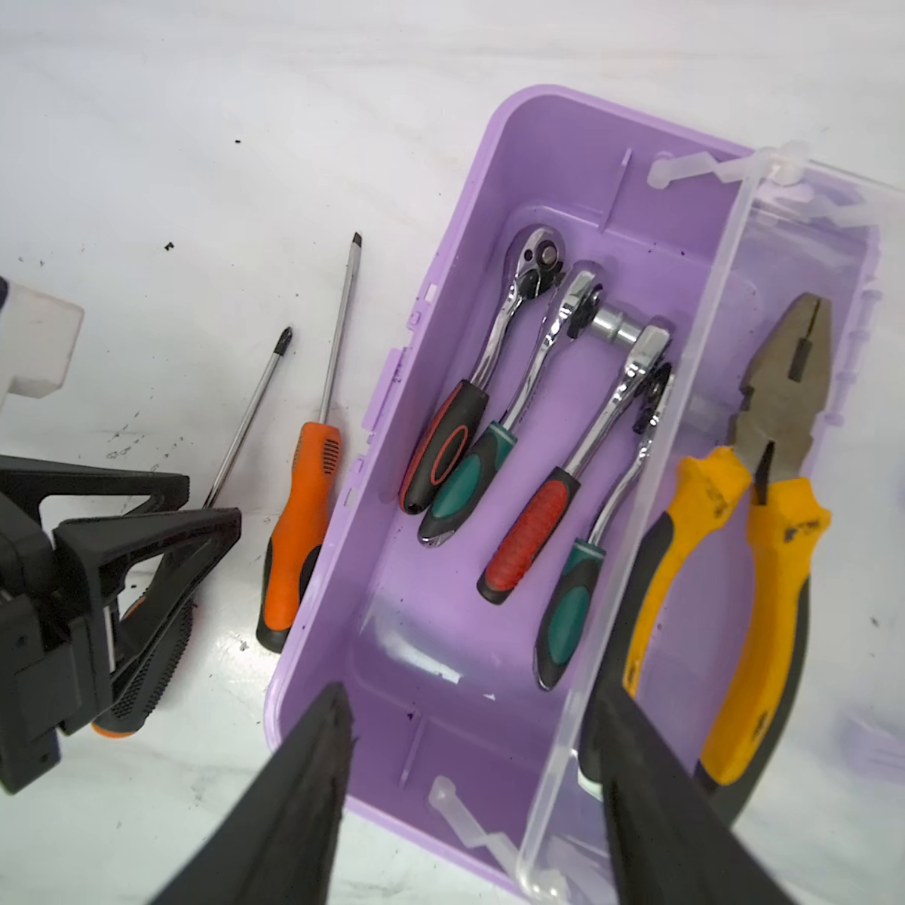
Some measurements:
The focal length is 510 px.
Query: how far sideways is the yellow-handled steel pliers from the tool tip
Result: Right: 106 millimeters
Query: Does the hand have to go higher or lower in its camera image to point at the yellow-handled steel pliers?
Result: Up
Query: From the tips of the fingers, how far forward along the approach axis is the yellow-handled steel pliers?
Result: About 92 millimeters
